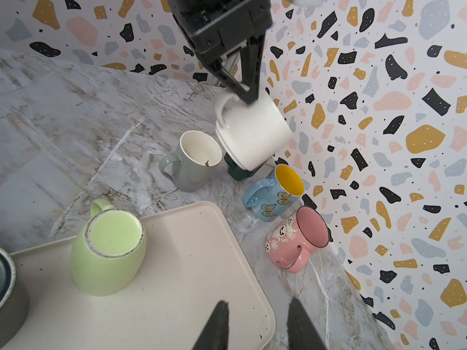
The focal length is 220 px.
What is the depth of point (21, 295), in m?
0.221
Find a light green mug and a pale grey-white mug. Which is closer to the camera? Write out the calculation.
Light green mug: pixel (109, 248), depth ≈ 23.6 cm
Pale grey-white mug: pixel (195, 167), depth ≈ 38.7 cm
Compare the depths: 23.6 < 38.7
Closer to the camera: light green mug
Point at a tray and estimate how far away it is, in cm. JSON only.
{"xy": [126, 336], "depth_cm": 28.3}
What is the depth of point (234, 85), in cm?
23.1
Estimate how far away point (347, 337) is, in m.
0.486
